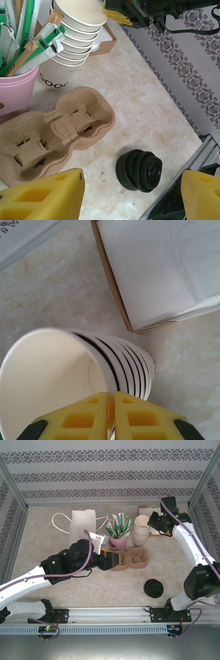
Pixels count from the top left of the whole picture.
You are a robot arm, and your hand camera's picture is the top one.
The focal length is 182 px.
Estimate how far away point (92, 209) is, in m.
0.35
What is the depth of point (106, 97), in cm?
50.5
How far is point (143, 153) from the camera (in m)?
0.41
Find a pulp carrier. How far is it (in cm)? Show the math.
Pixel: (57, 133)
Edges: (38, 111), (64, 165)
Apparent size = √((64 - 38)² + (165 - 111)²) = 60 px
Real size ≈ 9.9 cm
Depth = focal length · real size / apparent size = 182 · 9.9 / 60 = 30.0 cm
